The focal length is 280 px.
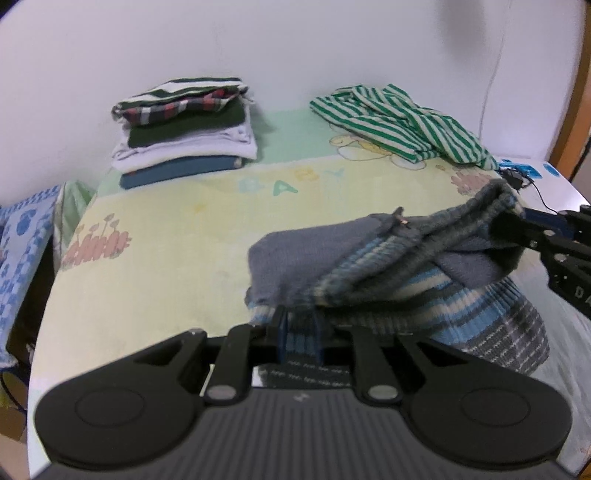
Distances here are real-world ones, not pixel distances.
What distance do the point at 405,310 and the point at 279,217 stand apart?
19.8 cm

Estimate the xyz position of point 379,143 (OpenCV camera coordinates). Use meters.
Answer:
(0.142, -0.194, 0.481)

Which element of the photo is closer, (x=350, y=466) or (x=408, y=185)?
(x=350, y=466)

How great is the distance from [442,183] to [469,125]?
0.530 metres

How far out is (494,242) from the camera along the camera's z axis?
16.7 cm

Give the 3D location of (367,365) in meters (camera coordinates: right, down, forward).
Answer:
(0.018, 0.034, 0.072)

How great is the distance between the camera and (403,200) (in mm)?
375

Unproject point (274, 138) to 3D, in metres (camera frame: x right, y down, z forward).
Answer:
(-0.057, -0.210, 0.505)

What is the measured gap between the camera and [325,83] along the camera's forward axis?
0.567 meters

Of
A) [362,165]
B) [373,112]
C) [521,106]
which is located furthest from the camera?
[521,106]

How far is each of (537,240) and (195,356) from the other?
19.0cm

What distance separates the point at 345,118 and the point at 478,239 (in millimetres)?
435

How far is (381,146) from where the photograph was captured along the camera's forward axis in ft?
1.576

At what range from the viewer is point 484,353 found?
181 mm

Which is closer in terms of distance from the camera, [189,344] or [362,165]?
[189,344]

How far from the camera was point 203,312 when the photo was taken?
24.9cm

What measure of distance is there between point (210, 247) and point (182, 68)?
0.433 m

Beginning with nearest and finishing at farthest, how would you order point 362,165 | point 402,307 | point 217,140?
point 402,307, point 217,140, point 362,165

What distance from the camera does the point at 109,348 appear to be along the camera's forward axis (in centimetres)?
21.1

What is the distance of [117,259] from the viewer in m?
0.291

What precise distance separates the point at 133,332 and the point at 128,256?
113 mm

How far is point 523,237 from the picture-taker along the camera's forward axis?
138mm

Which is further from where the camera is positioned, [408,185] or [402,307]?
[408,185]
